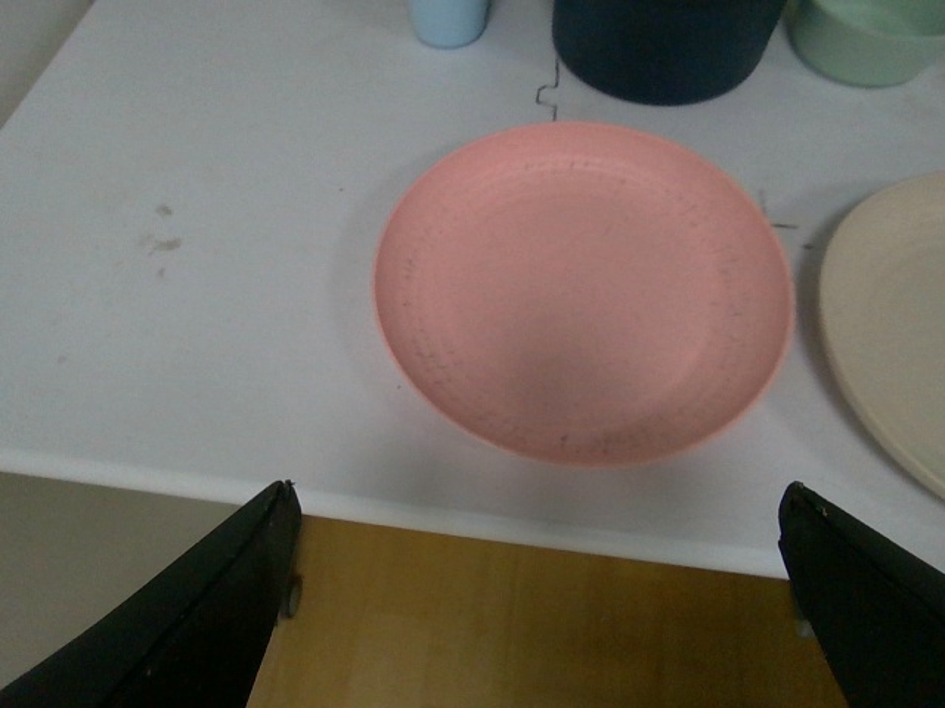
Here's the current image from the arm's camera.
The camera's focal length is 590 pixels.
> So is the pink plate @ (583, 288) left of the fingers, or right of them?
Right.
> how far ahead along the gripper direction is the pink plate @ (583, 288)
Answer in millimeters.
Approximately 244 mm.
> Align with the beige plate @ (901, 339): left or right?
Right, as far as I can tell.
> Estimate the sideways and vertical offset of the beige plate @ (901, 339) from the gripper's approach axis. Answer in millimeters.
You'd move 224 mm to the right and 78 mm down.
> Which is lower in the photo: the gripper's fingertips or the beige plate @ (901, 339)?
In the photo, the gripper's fingertips appear lower than the beige plate @ (901, 339).
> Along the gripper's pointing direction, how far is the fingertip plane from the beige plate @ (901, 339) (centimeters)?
About 20.2 cm, forward only.
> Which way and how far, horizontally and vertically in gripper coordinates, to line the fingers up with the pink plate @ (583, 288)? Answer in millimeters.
The in-plane displacement from the gripper axis to the pink plate @ (583, 288) amounts to 57 mm to the right and 66 mm down.
